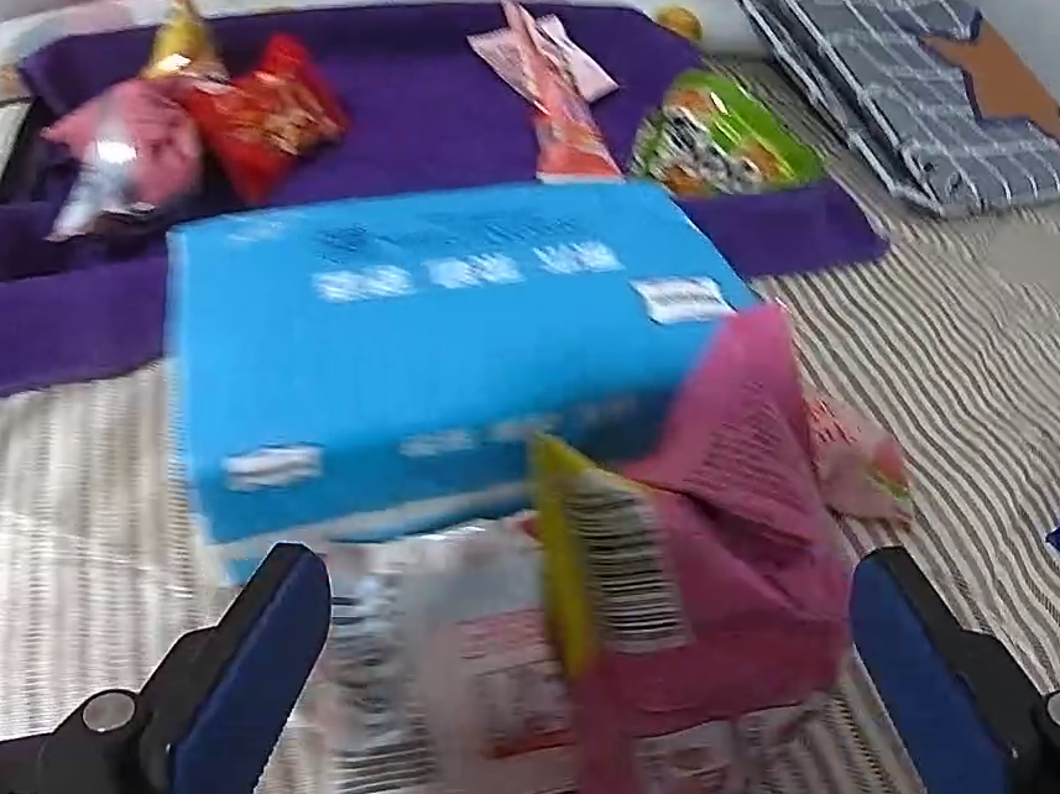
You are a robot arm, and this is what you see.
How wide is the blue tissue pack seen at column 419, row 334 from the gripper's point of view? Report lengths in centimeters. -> Approx. 9.1 cm.
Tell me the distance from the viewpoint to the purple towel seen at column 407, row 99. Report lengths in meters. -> Approx. 0.356 m.
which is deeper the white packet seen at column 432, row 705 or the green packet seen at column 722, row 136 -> The green packet.
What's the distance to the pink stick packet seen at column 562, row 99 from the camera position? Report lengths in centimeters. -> Approx. 33.9 cm.
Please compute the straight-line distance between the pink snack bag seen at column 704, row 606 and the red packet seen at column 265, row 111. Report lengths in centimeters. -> Approx. 24.8 cm.
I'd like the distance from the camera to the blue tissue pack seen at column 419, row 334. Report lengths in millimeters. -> Approx. 172 mm.
